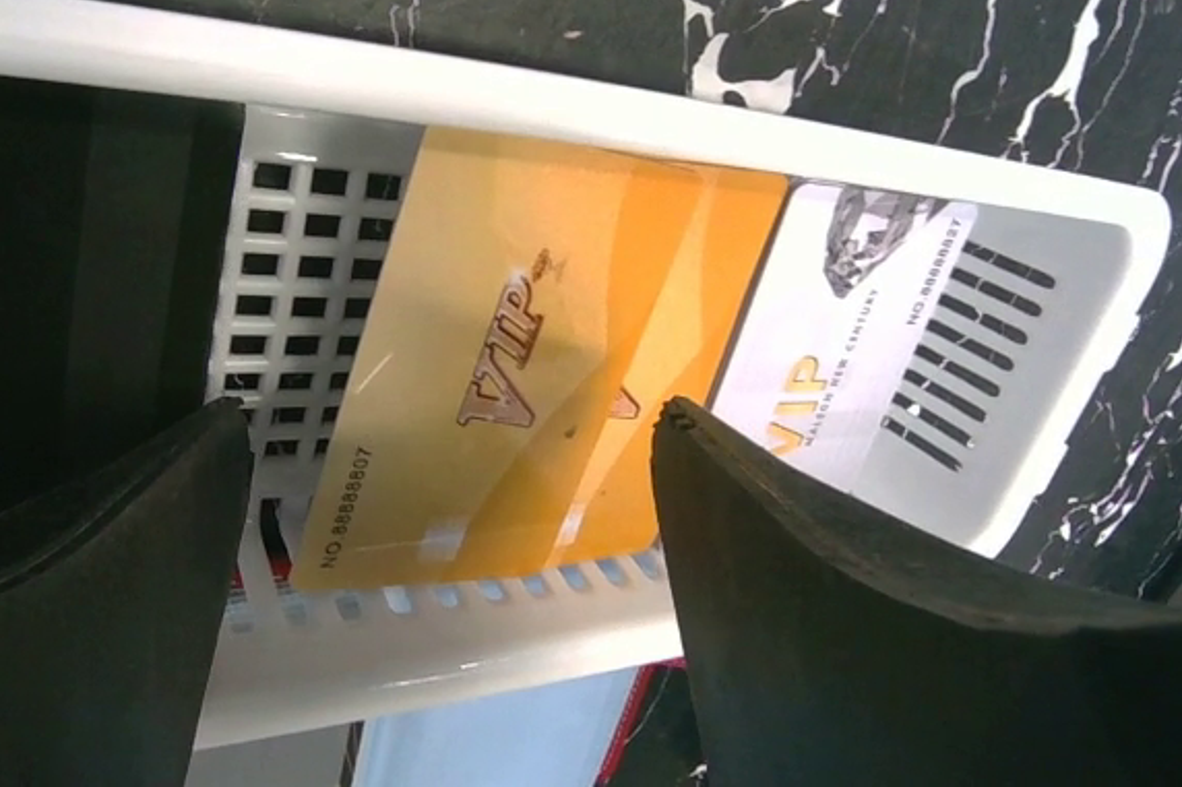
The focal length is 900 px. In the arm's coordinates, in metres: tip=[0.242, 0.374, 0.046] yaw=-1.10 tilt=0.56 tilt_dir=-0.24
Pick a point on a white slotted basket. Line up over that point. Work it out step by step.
White slotted basket: pixel (333, 657)
Where the gripper would land: (445, 410)
Error right in the picture ≈ -0.026 m
Error up in the picture ≈ -0.035 m
Picture right, in the arm's axes = (cos(yaw), sin(yaw)) = (cos(-1.10), sin(-1.10)) = (0.454, -0.891)
Picture up, in the arm's axes = (-sin(yaw), cos(yaw)) = (0.891, 0.454)
Move = error right × picture right + error up × picture up = -0.026 × (0.454, -0.891) + (-0.035) × (0.891, 0.454) = (-0.043, 0.007) m
New position = tip + move = (0.242, 0.374) + (-0.043, 0.007) = (0.199, 0.381) m
Distance to move = √((-0.043)² + 0.007²) = 0.044 m
Lined up before the move (within 0.02 m)? 0.044 ≥ 0.02, so no
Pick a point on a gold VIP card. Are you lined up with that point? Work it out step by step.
Gold VIP card: pixel (571, 261)
Where the gripper would land: (445, 410)
Error right in the picture ≈ 0.022 m
Error up in the picture ≈ 0.024 m
Picture right, in the arm's axes = (cos(yaw), sin(yaw)) = (cos(-1.10), sin(-1.10)) = (0.454, -0.891)
Picture up, in the arm's axes = (-sin(yaw), cos(yaw)) = (0.891, 0.454)
Move = error right × picture right + error up × picture up = 0.022 × (0.454, -0.891) + 0.024 × (0.891, 0.454) = (0.031, -0.009) m
New position = tip + move = (0.242, 0.374) + (0.031, -0.009) = (0.273, 0.365) m
Distance to move = √(0.031² + (-0.009)²) = 0.032 m
Lined up (within 0.02 m)? 0.032 ≥ 0.02, so no
